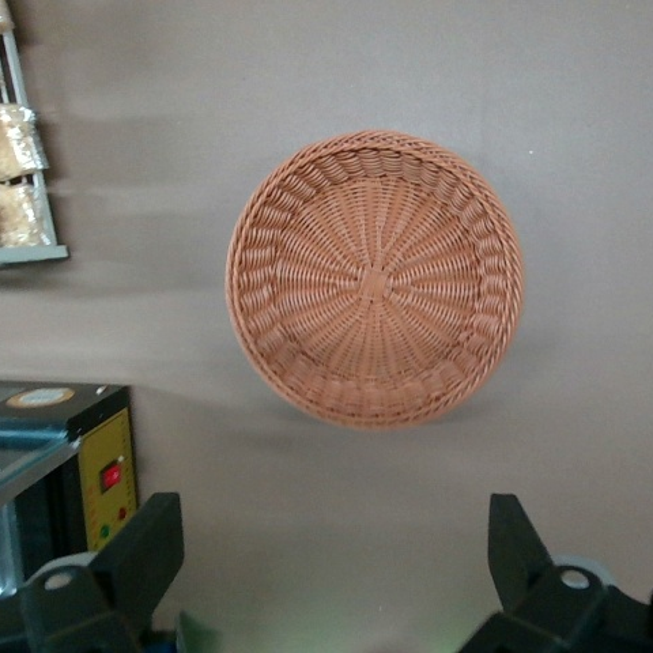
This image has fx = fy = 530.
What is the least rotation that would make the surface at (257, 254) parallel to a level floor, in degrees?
approx. 52°
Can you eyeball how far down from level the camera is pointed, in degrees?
approx. 76°
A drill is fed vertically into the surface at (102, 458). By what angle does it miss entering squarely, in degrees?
approx. 90°
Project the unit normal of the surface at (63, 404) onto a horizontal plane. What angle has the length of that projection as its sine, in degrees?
approx. 88°
